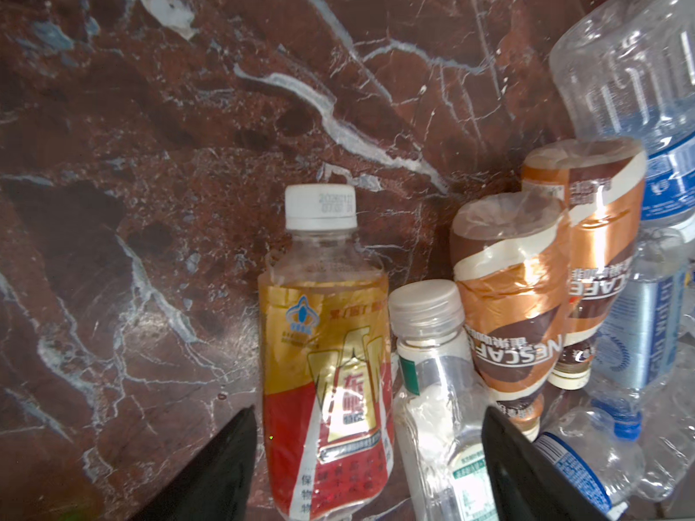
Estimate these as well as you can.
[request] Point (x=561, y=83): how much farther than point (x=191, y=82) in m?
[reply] 0.043 meters.
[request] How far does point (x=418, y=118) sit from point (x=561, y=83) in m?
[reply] 0.099 meters.
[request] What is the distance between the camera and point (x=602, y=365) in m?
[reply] 0.207 meters.
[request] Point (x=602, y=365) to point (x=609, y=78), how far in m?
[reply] 0.185 meters.
